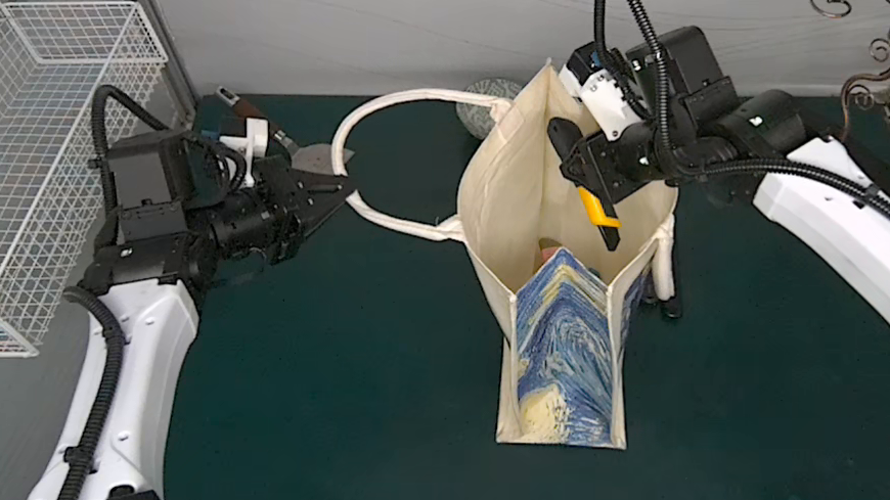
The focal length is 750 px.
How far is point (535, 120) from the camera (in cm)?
85.5
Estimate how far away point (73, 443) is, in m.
0.449
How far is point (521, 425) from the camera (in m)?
0.857
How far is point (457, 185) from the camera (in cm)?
76.8
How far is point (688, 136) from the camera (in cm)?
60.5
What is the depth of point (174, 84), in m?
1.207
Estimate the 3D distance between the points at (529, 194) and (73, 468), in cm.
60.9
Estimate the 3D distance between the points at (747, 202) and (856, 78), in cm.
57.7
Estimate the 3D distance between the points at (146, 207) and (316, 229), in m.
0.163
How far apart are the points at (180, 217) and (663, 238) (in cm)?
42.9
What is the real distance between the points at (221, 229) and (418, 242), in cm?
18.0
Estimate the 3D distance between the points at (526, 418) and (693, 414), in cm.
20.1
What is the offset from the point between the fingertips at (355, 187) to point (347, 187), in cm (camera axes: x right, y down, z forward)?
-0.6, 0.0, -1.0
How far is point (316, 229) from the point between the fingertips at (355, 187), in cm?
6.4
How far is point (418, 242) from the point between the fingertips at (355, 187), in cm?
9.8
